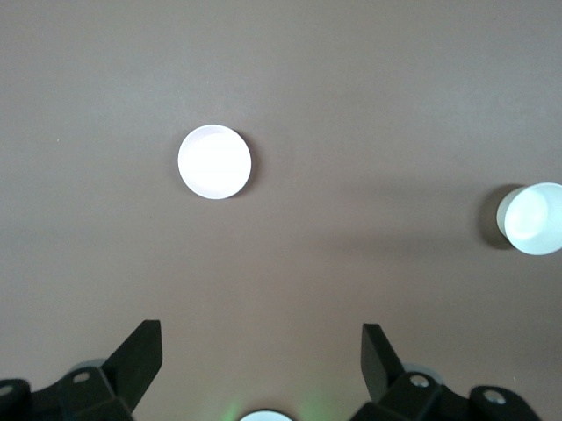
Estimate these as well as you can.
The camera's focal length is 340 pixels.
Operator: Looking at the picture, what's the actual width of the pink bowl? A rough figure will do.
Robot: 12 cm
